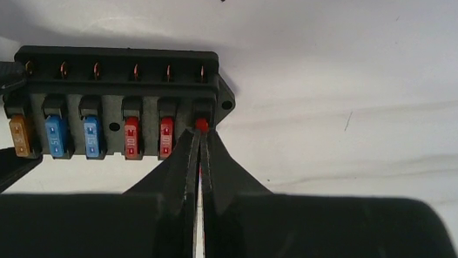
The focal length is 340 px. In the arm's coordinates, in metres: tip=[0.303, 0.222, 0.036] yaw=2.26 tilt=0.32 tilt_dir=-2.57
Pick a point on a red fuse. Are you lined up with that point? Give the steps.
Red fuse: pixel (131, 125)
Going straight down, the gripper lands at: (193, 92)
Error right in the image ≈ -0.025 m
Error up in the image ≈ 0.010 m, after correcting for the viewing angle (in raw pixels, the point is below the landing spot)
Image right, in the arm's axes = (cos(yaw), sin(yaw)) = (cos(2.26), sin(2.26)) = (-0.636, 0.772)
Image up, in the arm's axes = (-sin(yaw), cos(yaw)) = (-0.772, -0.636)
Move = error right * image right + error up * image up = -0.025 * (-0.636, 0.772) + 0.010 * (-0.772, -0.636) = (0.008, -0.026) m
Target = tip + move = (0.303, 0.222) + (0.008, -0.026) = (0.311, 0.196) m
Length of the move = sqrt(0.008^2 + (-0.026)^2) = 0.027 m
Lined up (within 0.02 m)? 0.027 >= 0.02, so no
